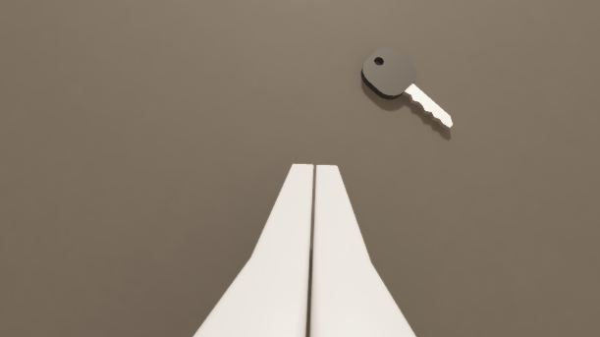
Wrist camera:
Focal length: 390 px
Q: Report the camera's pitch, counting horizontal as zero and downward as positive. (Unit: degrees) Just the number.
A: 74
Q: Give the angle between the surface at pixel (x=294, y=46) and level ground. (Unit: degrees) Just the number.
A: 0
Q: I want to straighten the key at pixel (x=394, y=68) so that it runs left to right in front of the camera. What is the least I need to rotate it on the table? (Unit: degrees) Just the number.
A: 46
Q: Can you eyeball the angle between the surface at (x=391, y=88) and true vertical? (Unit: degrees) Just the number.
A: 90
